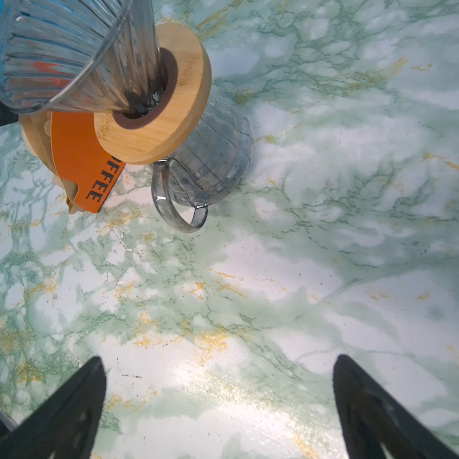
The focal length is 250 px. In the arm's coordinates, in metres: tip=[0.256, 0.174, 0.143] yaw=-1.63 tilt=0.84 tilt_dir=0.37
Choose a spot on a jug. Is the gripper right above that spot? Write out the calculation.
Jug: pixel (208, 159)
Going straight down, the gripper lands at: (285, 330)
Gap right in the picture ~ -0.041 m
Gap up in the picture ~ 0.128 m
Picture right, in the arm's axes = (cos(yaw), sin(yaw)) = (cos(-1.63), sin(-1.63)) = (-0.059, -0.998)
Picture up, in the arm's axes = (-sin(yaw), cos(yaw)) = (0.998, -0.059)
Move = gap right * picture right + gap up * picture up = -0.041 * (-0.059, -0.998) + 0.128 * (0.998, -0.059) = (0.130, 0.033) m
Goal = tip + move = (0.256, 0.174) + (0.130, 0.033) = (0.386, 0.207) m
Length of the move = sqrt(0.130**2 + 0.033**2) = 0.134 m
Lined up (within 0.02 m)? 0.134 >= 0.02, so no
